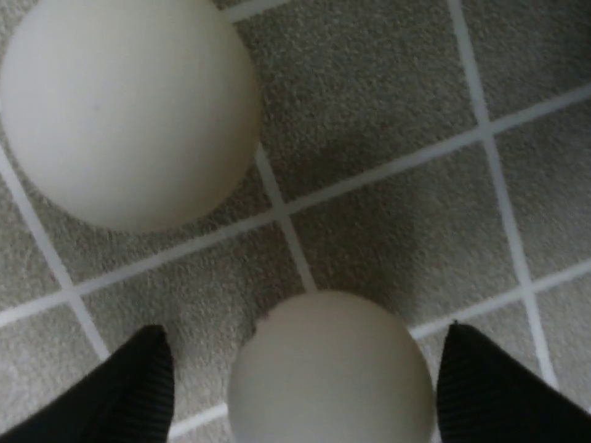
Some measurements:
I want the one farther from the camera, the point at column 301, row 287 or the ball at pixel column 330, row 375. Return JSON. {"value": "point at column 301, row 287"}
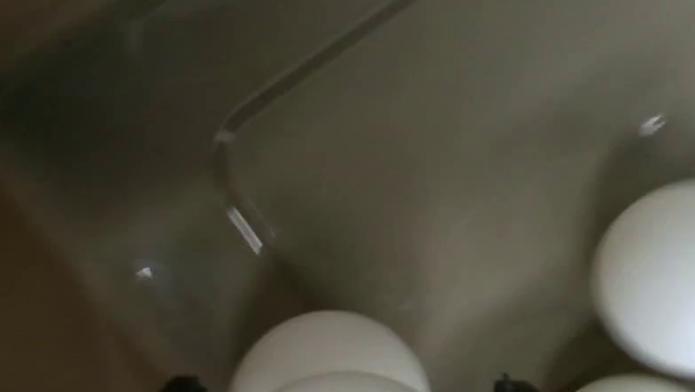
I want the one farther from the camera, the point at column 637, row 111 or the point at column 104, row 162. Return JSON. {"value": "point at column 637, row 111"}
